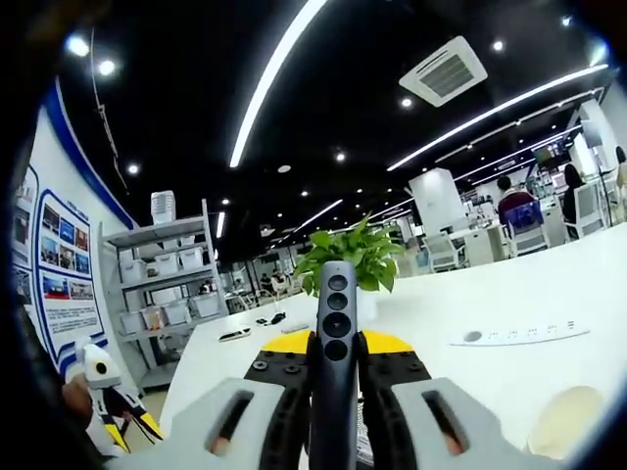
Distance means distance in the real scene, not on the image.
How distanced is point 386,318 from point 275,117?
2614 mm

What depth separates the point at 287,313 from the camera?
1088 mm

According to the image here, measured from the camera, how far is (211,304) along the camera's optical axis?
2.037 metres

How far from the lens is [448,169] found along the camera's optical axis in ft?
16.291

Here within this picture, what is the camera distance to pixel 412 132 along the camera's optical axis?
10.461 ft

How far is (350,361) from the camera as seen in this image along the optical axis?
100mm

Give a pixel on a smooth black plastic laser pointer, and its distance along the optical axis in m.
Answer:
[335,361], 0.099 m

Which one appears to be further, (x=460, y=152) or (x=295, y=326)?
(x=460, y=152)

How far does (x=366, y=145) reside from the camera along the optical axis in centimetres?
340.8

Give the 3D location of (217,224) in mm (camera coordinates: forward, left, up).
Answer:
(4475, 2765, 367)

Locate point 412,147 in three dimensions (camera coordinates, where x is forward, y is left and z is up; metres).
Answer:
(3.689, -1.679, 1.892)

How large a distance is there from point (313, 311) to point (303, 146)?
2.810 metres

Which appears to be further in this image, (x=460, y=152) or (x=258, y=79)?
(x=460, y=152)

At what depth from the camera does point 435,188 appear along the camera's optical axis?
4670 mm

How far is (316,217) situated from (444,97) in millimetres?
4217

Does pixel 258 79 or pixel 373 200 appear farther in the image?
pixel 373 200

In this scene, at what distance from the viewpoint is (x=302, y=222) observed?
5.413 meters

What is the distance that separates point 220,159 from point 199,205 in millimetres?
1524
